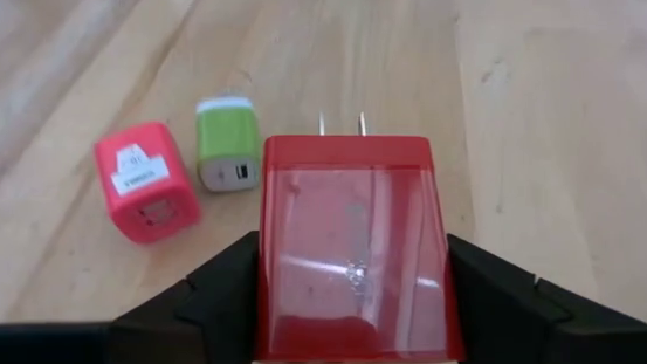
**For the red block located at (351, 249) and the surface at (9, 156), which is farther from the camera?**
The farther one is the surface at (9, 156).

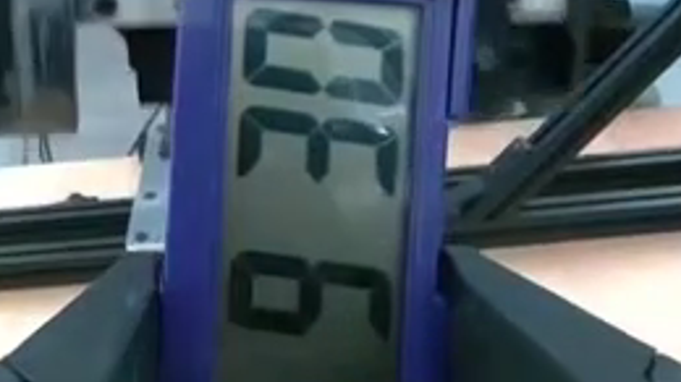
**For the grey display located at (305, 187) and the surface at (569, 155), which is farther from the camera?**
The farther one is the surface at (569, 155).

